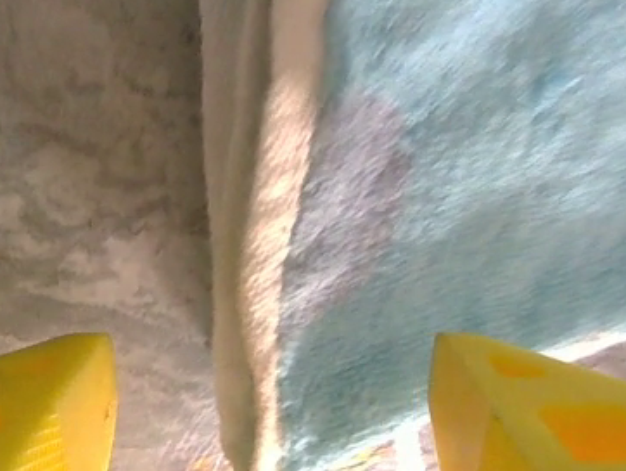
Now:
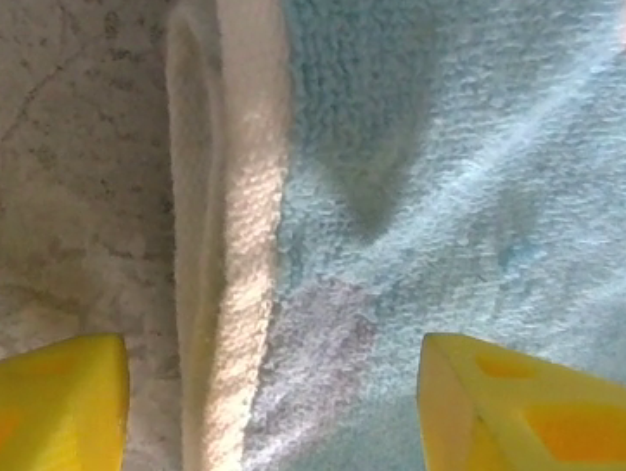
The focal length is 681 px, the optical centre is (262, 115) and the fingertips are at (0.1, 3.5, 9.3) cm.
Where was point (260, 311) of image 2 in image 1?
[303, 119]
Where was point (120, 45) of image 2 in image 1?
out of view
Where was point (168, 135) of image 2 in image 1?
out of view
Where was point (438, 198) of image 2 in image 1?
[478, 6]
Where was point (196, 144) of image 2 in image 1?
out of view
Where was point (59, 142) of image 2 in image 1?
out of view
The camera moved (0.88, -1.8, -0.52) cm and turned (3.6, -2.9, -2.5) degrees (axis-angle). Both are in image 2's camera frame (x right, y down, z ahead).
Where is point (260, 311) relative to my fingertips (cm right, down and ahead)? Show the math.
Same point in image 1: (303, 119)
Lens distortion: small
With the camera's turn undone = (303, 119) rotated by (-3.6, 2.9, 2.5) degrees = (337, 165)
Parallax in y = 165 - 311 = -146 px
Pixels from centre = 165 - 115 = 50 px
Depth = (focal length * move down - pixels from centre * move ahead) / parallax = (681 * (-1.8) - 50 * (-0.52)) / (-146) = (-1225.8 - (-26)) / (-146) = -1199.8 / (-146) = 8.2 cm
Right of the camera = (x - centre x) * depth / focal length = (260 - 262) * 8.2 / 681 = 0.0 cm
Down from the camera = (y - centre y) * depth / focal length = (311 - 115) * 8.2 / 681 = 2.4 cm
From the fingertips = (right, down, depth) - fingertips = (0.0, 2.4, 8.2) - (0.1, 3.5, 9.3) = (-0.1, -1.1, -1.1) cm
Between the fingers? maybe
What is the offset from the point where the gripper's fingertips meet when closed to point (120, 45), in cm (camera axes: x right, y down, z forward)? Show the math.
Same point in image 1: out of view, so can't triangulate
Depth ≈ 8.5 cm
Right of the camera = (x - centre x) * depth / focal length = (120 - 262) * 8.5 / 681 = -1.8 cm
Down from the camera = (y - centre y) * depth / focal length = (45 - 115) * 8.5 / 681 = -0.9 cm
From the fingertips = (right, down, depth) - fingertips = (-1.8, -0.9, 8.5) - (0.1, 3.5, 9.3) = (-1.9, -4.4, -0.8) cm
Between the fingers? no
